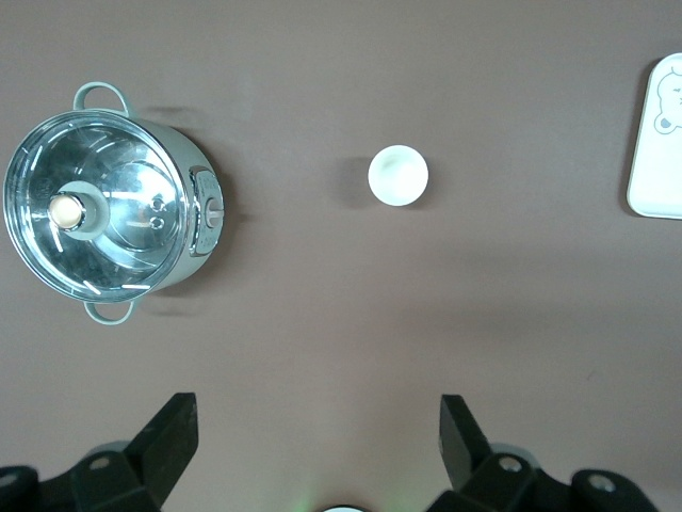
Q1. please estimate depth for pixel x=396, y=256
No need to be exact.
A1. 633 millimeters

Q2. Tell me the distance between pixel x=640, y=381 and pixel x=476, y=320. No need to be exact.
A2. 274 millimeters

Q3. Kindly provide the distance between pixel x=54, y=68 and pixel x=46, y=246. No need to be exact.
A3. 290 millimeters

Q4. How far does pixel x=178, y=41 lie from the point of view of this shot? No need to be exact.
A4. 604 millimeters

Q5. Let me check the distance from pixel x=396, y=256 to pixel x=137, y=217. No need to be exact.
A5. 386 millimeters

